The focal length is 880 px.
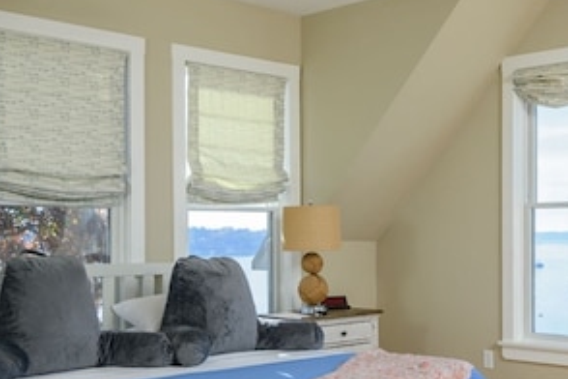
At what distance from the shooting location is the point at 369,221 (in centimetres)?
617

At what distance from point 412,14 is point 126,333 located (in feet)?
8.45

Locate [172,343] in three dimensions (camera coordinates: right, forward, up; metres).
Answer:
(-0.51, 4.10, -0.71)

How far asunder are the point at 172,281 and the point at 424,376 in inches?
60.9

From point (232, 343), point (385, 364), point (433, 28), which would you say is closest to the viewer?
point (385, 364)

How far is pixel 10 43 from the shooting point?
470 centimetres

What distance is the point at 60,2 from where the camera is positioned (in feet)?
16.0

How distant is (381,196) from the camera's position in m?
6.03

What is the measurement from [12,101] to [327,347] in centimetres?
224

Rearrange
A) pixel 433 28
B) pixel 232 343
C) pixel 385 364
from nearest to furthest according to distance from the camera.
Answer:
pixel 385 364, pixel 232 343, pixel 433 28

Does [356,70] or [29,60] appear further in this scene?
[356,70]

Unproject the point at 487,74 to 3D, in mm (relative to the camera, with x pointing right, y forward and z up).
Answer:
(1325, 5649, 747)

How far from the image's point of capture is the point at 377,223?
245 inches

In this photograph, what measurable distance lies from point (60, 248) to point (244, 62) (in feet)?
5.55

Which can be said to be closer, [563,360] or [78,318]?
[78,318]

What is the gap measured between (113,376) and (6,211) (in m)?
1.33

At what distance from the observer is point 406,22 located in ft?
17.5

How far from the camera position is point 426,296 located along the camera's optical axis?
602cm

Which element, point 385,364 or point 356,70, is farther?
point 356,70

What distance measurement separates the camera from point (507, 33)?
5.50m

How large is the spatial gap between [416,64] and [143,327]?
2202mm

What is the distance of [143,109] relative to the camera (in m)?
5.20

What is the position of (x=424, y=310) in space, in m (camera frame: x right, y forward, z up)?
(0.98, 6.04, -0.85)
